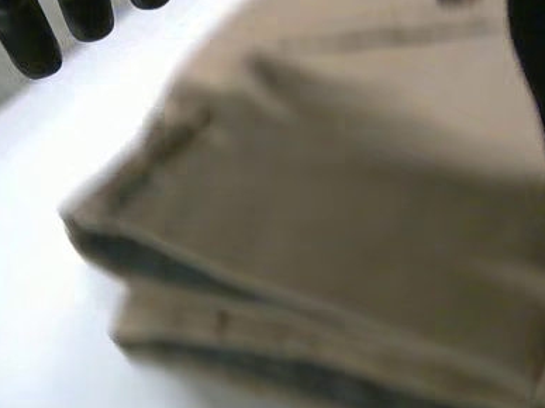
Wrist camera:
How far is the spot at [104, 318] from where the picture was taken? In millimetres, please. About 233 millimetres
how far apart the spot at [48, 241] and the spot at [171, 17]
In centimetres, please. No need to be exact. About 32 centimetres
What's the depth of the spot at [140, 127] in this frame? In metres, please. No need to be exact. About 0.36 metres
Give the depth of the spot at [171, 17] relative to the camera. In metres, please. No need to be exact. About 0.54 metres
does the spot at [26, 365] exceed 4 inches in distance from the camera Yes
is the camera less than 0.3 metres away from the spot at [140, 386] Yes
